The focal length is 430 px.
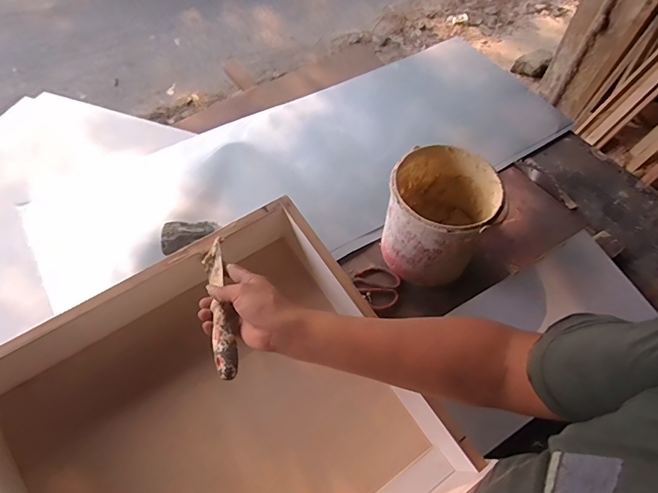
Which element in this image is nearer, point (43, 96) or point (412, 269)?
point (412, 269)

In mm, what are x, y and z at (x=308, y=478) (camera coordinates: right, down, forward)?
(-29, 321, 585)

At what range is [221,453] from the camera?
23.29 inches

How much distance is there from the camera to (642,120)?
6.431 feet

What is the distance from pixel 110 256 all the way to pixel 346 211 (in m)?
0.466

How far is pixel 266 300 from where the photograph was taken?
1.626 ft

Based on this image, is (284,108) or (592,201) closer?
(592,201)

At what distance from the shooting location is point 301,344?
481 mm

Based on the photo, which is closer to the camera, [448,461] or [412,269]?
[448,461]

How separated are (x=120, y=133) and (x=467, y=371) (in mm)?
949

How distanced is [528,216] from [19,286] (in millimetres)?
968

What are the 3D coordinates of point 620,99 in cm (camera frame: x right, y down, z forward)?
(122.5, -61.7, 183.4)

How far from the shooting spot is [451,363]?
442 millimetres

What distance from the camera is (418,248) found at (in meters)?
0.722

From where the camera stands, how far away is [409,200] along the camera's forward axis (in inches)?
33.68

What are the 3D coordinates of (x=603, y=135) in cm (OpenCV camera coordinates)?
(124.3, -49.9, 197.1)

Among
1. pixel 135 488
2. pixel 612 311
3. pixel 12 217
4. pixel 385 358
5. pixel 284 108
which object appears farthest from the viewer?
pixel 284 108

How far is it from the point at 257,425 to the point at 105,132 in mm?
787

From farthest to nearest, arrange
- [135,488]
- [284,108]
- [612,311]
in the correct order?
[284,108] > [612,311] > [135,488]

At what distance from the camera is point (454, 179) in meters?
0.795

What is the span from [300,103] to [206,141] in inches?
10.57

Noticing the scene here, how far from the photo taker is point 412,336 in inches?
17.92

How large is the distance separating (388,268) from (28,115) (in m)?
0.919
